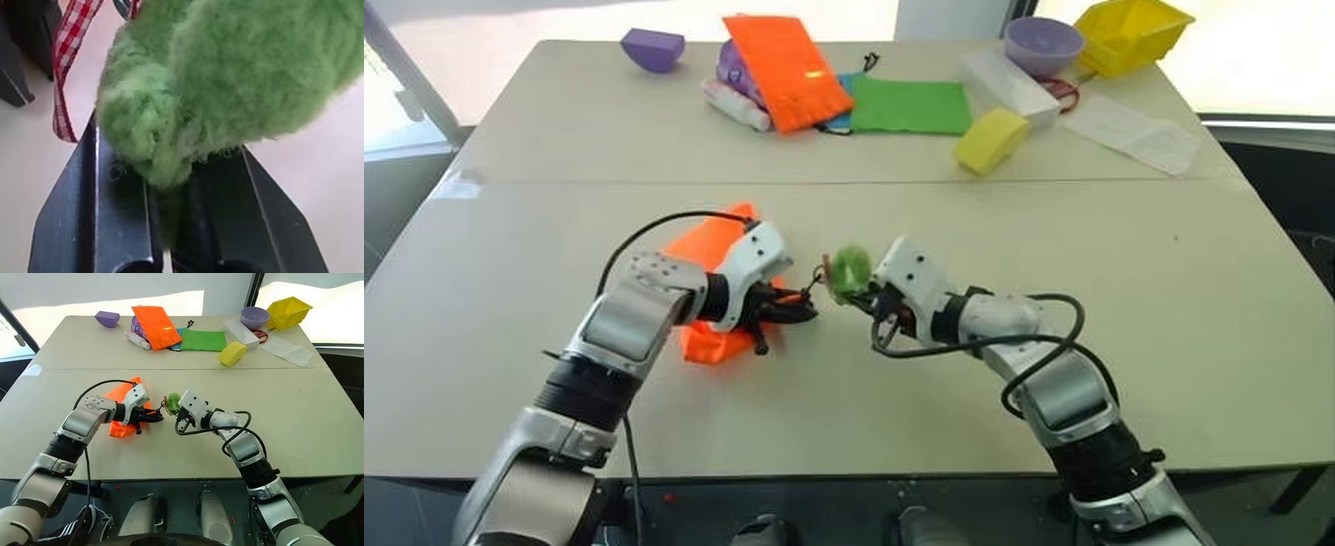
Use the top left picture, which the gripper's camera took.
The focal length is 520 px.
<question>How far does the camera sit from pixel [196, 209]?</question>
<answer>6.7 centimetres</answer>
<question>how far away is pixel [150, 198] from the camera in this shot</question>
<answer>6.3 centimetres</answer>
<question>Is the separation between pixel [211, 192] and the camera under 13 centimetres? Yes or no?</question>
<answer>Yes</answer>
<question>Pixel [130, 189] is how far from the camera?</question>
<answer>6.3 centimetres</answer>
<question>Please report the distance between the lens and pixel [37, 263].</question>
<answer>6.3 centimetres</answer>
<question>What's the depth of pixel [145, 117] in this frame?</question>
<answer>6.3 centimetres</answer>
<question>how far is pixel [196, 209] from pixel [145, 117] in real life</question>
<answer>1.3 centimetres</answer>
